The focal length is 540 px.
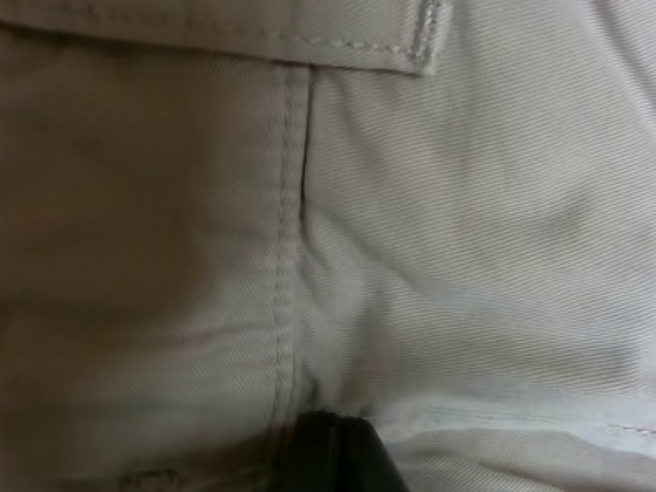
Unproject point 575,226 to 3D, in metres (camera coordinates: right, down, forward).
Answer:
(0.042, -0.003, 0.090)

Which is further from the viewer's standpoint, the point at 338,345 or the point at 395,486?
the point at 338,345

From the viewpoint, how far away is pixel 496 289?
0.288 ft

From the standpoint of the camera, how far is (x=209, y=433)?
8.4cm

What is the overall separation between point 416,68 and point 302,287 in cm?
3.8

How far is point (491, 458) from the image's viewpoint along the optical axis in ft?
0.334

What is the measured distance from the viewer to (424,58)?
3.23 inches

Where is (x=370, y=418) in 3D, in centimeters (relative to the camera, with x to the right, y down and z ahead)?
(0.7, 2.9, 9.1)

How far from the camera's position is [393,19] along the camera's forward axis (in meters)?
0.080

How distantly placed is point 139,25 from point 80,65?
11 millimetres

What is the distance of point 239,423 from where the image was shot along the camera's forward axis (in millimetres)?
85

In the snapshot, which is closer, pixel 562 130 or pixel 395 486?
pixel 395 486

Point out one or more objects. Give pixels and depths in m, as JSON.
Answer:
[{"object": "fabric", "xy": [559, 201], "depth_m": 0.089}]

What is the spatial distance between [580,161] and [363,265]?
0.134ft

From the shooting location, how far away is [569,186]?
0.293 feet

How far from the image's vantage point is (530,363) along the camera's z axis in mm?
92

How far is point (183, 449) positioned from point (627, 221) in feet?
0.274
